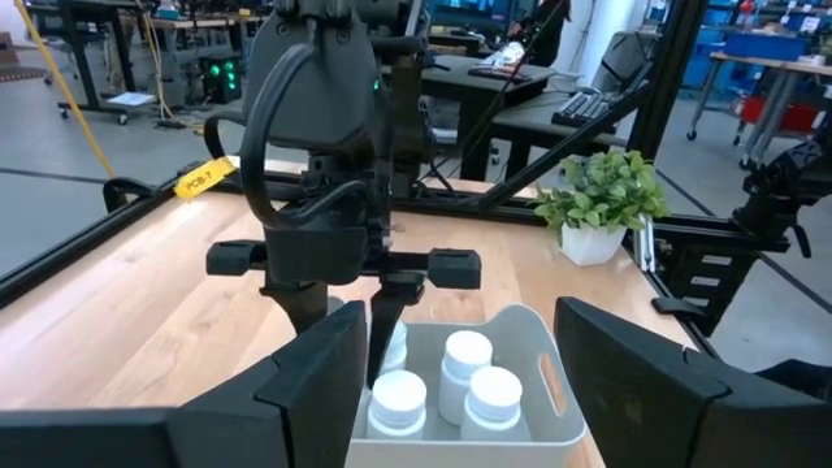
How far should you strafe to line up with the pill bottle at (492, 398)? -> right: 3.8 cm
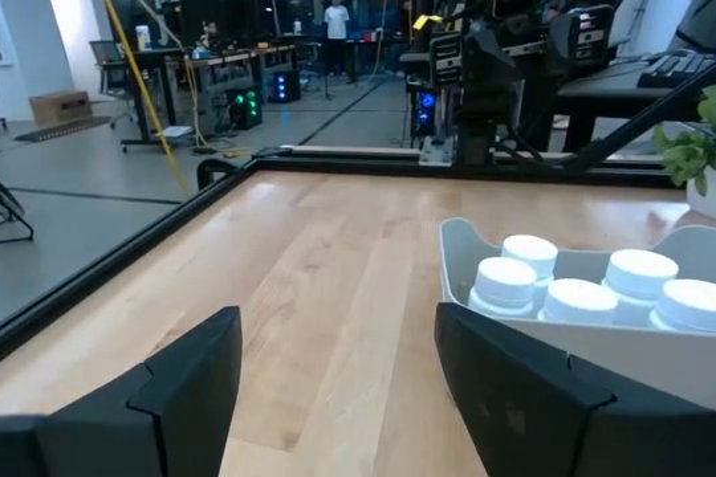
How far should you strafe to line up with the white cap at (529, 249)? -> right: 15.5 cm
